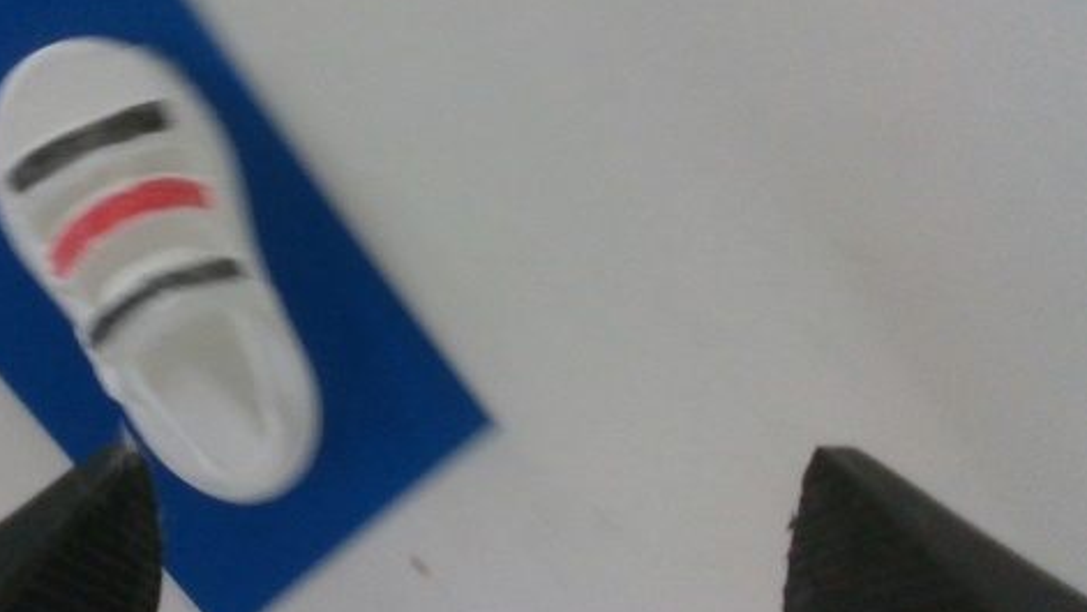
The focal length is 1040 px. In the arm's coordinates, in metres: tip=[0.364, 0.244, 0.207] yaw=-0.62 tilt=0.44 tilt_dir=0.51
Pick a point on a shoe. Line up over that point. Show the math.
Shoe: pixel (141, 266)
Where the gripper would land: (314, 370)
Gap right in the picture ≈ -0.047 m
Gap up in the picture ≈ 0.030 m
Picture right, in the arm's axes = (cos(yaw), sin(yaw)) = (cos(-0.62), sin(-0.62)) = (0.814, -0.581)
Picture up, in the arm's axes = (-sin(yaw), cos(yaw)) = (0.581, 0.814)
Move = gap right × picture right + gap up × picture up = -0.047 × (0.814, -0.581) + 0.030 × (0.581, 0.814) = (-0.021, 0.052) m
New position = tip + move = (0.364, 0.244) + (-0.021, 0.052) = (0.343, 0.296) m
Length of the move = √((-0.021)² + 0.052²) = 0.056 m
Already lined up (within 0.02 m)? 0.056 ≥ 0.02, so no
